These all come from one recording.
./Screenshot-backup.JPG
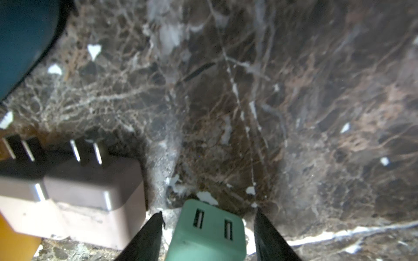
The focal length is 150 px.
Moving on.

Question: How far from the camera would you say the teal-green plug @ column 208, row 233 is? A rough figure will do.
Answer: 78 millimetres

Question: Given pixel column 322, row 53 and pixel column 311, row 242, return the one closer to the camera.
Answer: Pixel column 322, row 53

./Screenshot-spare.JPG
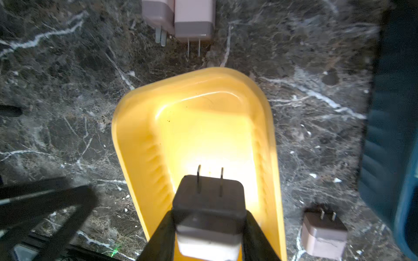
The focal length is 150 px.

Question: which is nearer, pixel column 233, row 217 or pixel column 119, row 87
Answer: Pixel column 233, row 217

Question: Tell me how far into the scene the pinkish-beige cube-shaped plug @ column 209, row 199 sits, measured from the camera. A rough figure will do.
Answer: 79 millimetres

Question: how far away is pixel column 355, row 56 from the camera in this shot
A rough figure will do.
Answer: 153 millimetres

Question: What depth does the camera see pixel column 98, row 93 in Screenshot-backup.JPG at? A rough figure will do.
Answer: 81 millimetres

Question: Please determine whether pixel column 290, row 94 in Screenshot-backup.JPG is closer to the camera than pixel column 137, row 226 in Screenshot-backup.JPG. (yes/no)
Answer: Yes

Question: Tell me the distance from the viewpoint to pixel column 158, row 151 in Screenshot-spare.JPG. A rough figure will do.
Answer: 222 millimetres

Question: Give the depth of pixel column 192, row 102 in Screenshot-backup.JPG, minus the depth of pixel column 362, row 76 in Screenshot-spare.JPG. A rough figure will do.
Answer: -80 millimetres

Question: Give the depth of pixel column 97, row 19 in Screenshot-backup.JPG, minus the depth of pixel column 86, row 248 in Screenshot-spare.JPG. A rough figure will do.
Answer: -263 millimetres

